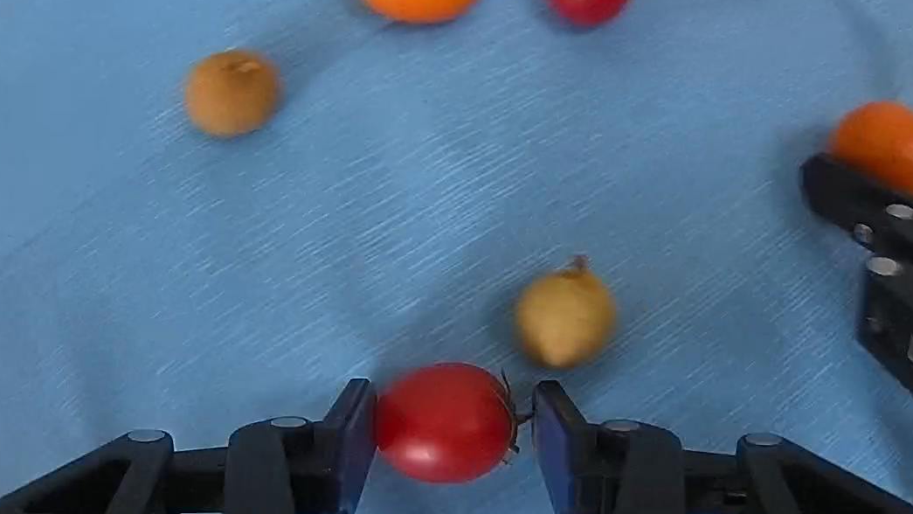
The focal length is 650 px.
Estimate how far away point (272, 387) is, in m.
0.16
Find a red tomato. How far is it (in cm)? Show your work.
Position in the image: (444, 425)
Opposite edges: (445, 363), (445, 482)
Size in the image = 482 - 363 = 119 px
Physical size ≈ 2.6 cm
Depth = focal length × physical size / size in the image = 650 × 2.6 / 119 = 14.2 cm
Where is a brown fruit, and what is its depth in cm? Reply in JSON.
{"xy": [231, 89], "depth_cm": 16.9}
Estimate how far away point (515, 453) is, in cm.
15.5
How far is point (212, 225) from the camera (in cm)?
17.5
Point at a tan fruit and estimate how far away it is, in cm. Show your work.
Position in the image: (565, 315)
Opposite edges: (520, 341), (611, 294)
Size in the image = √((611 - 520)² + (341 - 294)²) = 102 px
Physical size ≈ 2.5 cm
Depth = focal length × physical size / size in the image = 650 × 2.5 / 102 = 15.9 cm
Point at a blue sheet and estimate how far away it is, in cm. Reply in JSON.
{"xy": [22, 267], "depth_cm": 17.1}
